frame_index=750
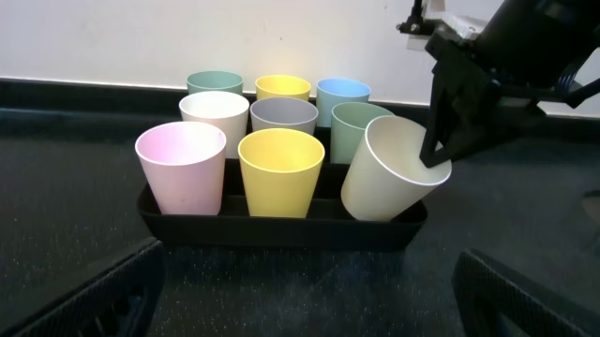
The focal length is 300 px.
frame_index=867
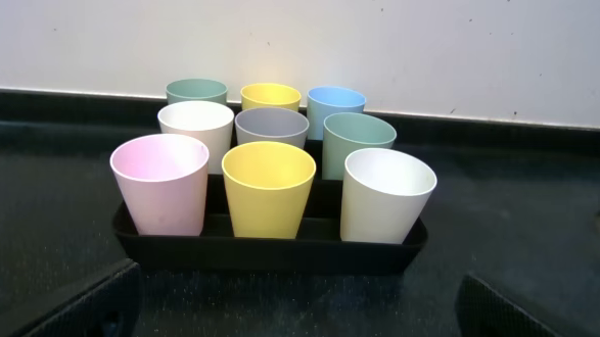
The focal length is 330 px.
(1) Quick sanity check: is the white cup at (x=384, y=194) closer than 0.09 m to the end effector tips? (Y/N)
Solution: N.
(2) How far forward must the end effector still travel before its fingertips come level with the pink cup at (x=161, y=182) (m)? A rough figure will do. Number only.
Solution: 0.14
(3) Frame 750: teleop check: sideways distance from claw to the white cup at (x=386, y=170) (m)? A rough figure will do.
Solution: right: 0.06
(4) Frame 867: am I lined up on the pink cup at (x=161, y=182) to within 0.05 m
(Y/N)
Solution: N.
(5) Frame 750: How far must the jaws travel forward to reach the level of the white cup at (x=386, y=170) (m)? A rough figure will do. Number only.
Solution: 0.14
